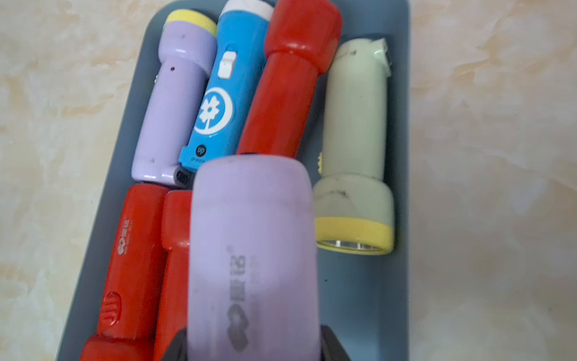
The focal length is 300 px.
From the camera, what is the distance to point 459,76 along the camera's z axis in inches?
8.46

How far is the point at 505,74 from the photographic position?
0.21 meters

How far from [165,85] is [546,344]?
0.855 ft

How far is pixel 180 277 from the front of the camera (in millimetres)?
171

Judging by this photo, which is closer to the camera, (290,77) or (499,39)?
(290,77)

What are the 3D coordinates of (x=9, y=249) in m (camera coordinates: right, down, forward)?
(-0.250, 0.058, 0.245)

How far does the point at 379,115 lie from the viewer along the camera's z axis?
179 millimetres

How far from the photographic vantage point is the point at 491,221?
0.19 metres

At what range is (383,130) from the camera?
0.18m

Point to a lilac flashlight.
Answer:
(249, 242)

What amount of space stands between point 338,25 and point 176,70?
0.371 ft

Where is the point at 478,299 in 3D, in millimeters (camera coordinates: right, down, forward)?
(103, 61, 179)

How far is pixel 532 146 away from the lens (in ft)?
0.64

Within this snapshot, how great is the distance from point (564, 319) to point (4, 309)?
1.255 ft

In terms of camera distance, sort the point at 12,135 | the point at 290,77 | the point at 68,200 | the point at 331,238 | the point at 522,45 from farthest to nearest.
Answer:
the point at 12,135 → the point at 68,200 → the point at 522,45 → the point at 290,77 → the point at 331,238

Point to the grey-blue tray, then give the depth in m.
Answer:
[362,312], 0.186 m

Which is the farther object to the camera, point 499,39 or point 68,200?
point 68,200

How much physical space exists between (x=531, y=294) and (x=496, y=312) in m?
0.02

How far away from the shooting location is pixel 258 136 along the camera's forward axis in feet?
0.60
